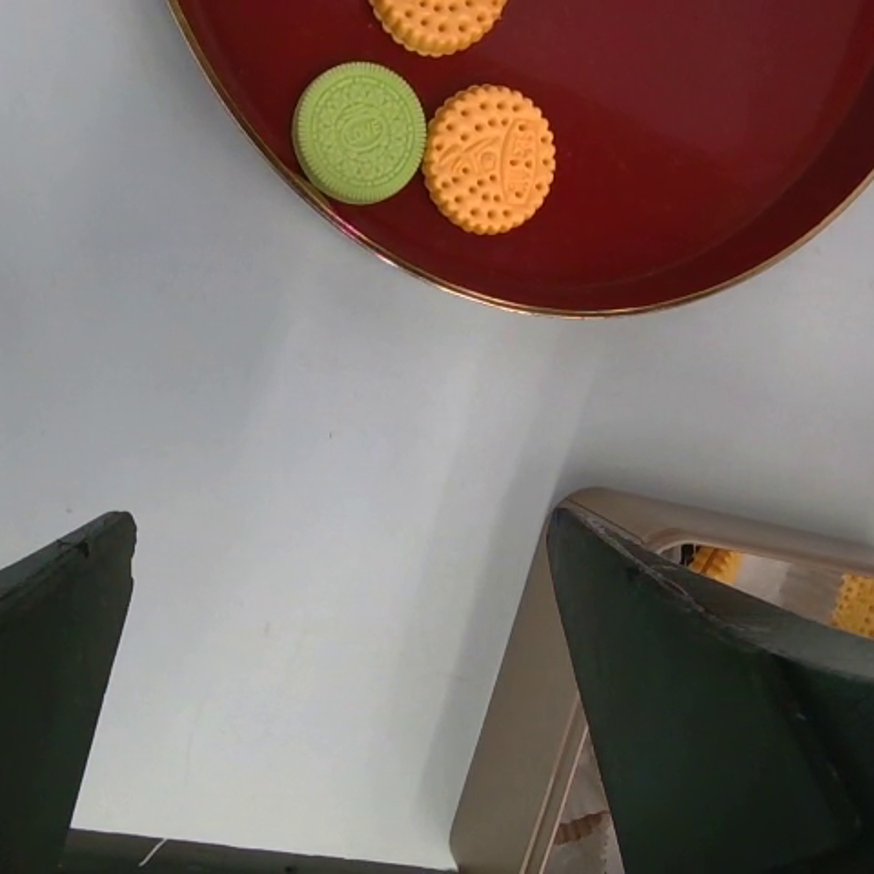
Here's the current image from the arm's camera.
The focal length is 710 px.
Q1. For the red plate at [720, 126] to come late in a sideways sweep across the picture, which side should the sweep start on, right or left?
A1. left

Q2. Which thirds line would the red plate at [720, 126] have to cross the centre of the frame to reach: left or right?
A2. left

